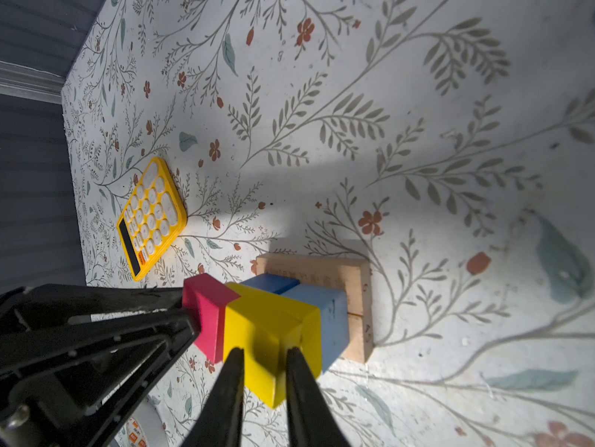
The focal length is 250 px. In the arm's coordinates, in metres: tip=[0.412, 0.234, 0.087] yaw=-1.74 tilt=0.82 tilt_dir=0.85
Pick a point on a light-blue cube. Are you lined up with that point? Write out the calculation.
Light-blue cube: pixel (330, 321)
Going straight down, the gripper lands at: (263, 360)
Offset right in the image ≈ 0.007 m
Offset up in the image ≈ 0.001 m
Image right, in the arm's axes = (cos(yaw), sin(yaw)) = (cos(-1.74), sin(-1.74)) = (-0.168, -0.986)
Image up, in the arm's axes = (-sin(yaw), cos(yaw)) = (0.986, -0.168)
Move = offset right · image right + offset up · image up = 0.007 · (-0.168, -0.986) + 0.001 · (0.986, -0.168) = (0.000, -0.007) m
Target = tip + move = (0.412, 0.234) + (0.000, -0.007) = (0.412, 0.227) m
Distance to move = √(0.000² + (-0.007)²) = 0.007 m
Lined up (within 0.02 m)? 0.007 < 0.02, so yes
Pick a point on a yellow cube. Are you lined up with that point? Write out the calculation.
Yellow cube: pixel (260, 325)
Going straight down, the gripper lands at: (263, 360)
Offset right in the image ≈ -0.003 m
Offset up in the image ≈ 0.012 m
Image right, in the arm's axes = (cos(yaw), sin(yaw)) = (cos(-1.74), sin(-1.74)) = (-0.168, -0.986)
Image up, in the arm's axes = (-sin(yaw), cos(yaw)) = (0.986, -0.168)
Move = offset right · image right + offset up · image up = -0.003 · (-0.168, -0.986) + 0.012 · (0.986, -0.168) = (0.012, 0.001) m
Target = tip + move = (0.412, 0.234) + (0.012, 0.001) = (0.424, 0.235) m
Distance to move = √(0.012² + 0.001²) = 0.012 m
Lined up (within 0.02 m)? 0.012 < 0.02, so yes
